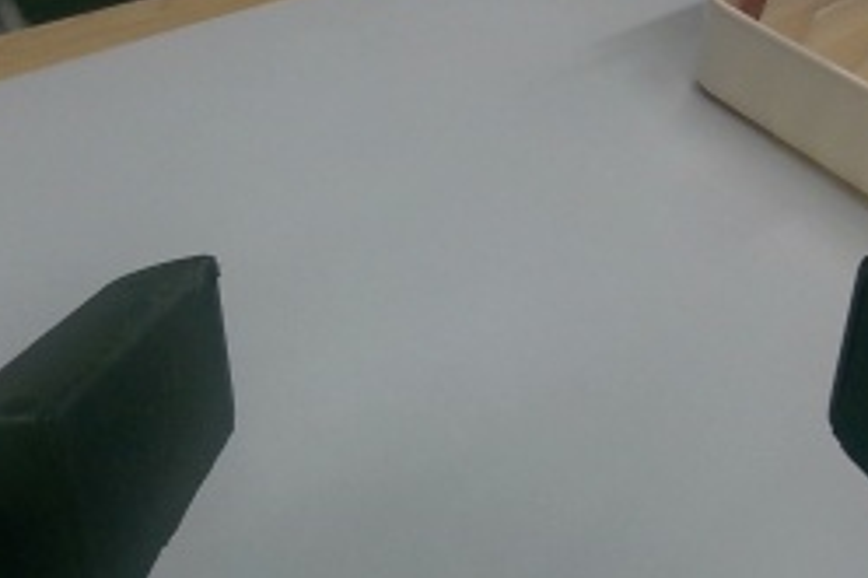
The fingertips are 133 millimetres off the tabletop.
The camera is 212 millimetres above the tabletop.
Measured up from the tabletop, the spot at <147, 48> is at 0 millimetres.
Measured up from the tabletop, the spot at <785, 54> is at 48 millimetres.
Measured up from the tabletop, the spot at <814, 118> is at 28 millimetres.
